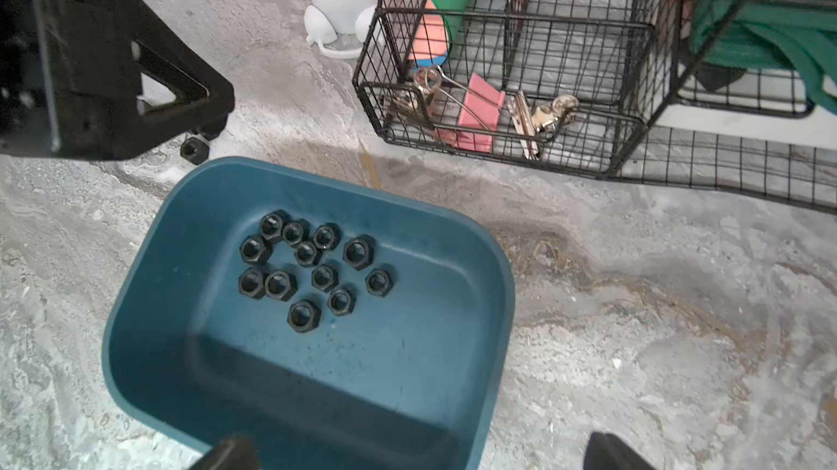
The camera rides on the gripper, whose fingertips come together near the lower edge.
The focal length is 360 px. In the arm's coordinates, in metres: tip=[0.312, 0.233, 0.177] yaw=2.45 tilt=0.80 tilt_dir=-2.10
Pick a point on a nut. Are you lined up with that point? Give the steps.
Nut: pixel (305, 314)
Where the gripper would land if lowered vertically: (464, 408)
Error right in the image ≈ -0.120 m
Error up in the image ≈ 0.060 m
Image right, in the arm's axes = (cos(yaw), sin(yaw)) = (cos(2.45), sin(2.45)) = (-0.770, 0.638)
Image up, in the arm's axes = (-sin(yaw), cos(yaw)) = (-0.638, -0.770)
Move = error right × image right + error up × image up = -0.120 × (-0.770, 0.638) + 0.060 × (-0.638, -0.770) = (0.054, -0.123) m
Target = tip + move = (0.312, 0.233) + (0.054, -0.123) = (0.366, 0.110) m
Length of the move = √(0.054² + (-0.123)²) = 0.134 m
Lined up (within 0.02 m)? 0.134 ≥ 0.02, so no
